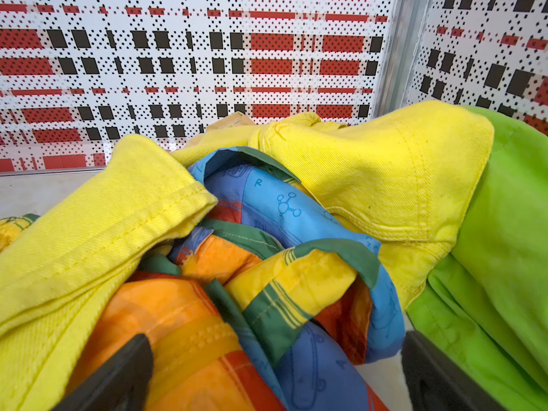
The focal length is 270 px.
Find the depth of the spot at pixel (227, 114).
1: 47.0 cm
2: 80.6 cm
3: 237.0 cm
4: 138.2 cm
1
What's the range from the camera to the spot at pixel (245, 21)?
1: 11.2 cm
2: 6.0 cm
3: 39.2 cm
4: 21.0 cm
3
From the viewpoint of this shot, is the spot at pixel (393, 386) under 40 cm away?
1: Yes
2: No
1
